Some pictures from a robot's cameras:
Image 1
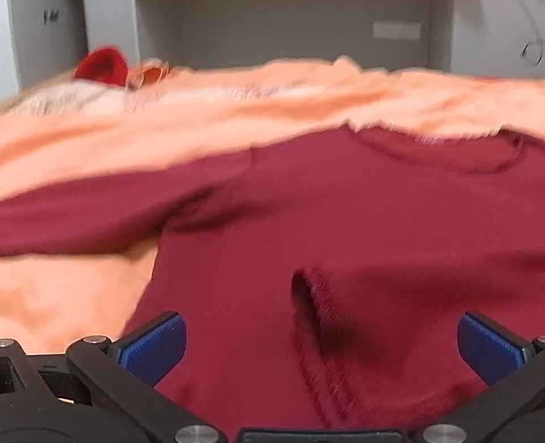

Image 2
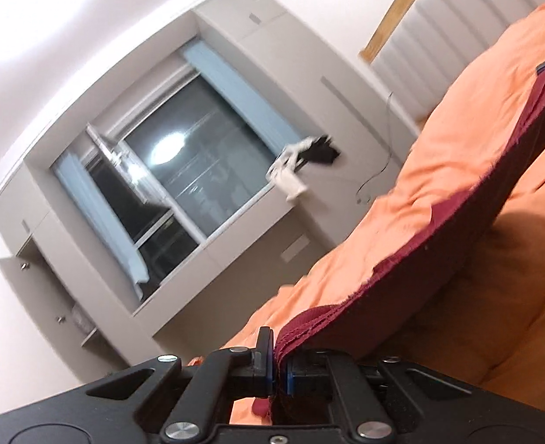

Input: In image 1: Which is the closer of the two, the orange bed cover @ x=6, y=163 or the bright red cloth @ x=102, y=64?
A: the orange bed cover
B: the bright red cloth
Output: A
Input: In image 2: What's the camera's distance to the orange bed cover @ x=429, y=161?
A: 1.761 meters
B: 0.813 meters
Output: B
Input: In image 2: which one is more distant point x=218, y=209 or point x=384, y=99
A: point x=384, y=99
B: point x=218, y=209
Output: B
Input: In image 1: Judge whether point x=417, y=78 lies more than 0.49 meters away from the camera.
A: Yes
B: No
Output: A
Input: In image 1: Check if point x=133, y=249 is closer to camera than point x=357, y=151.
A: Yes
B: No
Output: A
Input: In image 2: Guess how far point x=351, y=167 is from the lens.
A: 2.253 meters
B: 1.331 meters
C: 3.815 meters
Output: A
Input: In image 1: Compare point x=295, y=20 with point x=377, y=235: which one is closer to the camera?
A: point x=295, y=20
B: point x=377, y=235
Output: B
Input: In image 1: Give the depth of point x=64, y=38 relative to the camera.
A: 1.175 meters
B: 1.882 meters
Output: B
